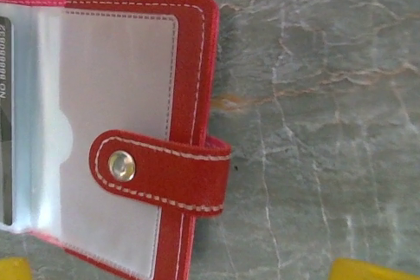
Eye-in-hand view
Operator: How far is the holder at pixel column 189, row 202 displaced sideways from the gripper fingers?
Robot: right 0.1 in
